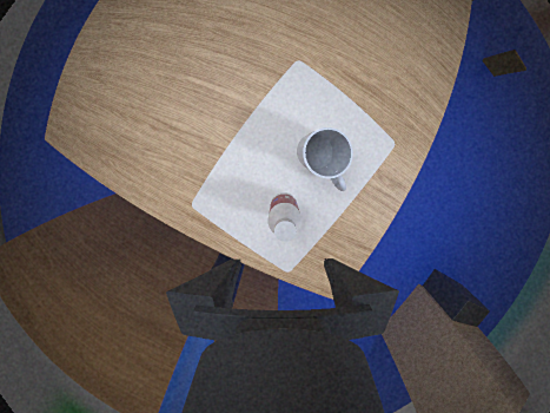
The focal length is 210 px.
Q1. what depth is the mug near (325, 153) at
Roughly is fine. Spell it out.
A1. Three hundred seventy-four millimetres

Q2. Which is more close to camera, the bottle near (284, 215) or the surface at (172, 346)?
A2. The bottle near (284, 215)

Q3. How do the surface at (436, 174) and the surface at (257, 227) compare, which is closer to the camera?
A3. The surface at (257, 227)

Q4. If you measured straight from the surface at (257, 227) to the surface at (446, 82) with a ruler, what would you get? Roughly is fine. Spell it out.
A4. Five hundred sixty-six millimetres

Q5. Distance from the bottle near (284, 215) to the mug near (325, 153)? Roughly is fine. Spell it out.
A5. One hundred fifty-eight millimetres

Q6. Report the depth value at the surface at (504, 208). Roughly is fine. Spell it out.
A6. One thousand one hundred seventy-six millimetres

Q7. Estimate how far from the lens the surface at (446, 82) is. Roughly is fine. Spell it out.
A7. Three hundred fourteen millimetres

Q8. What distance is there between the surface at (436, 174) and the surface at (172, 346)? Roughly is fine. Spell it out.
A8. One thousand six hundred ninety-three millimetres

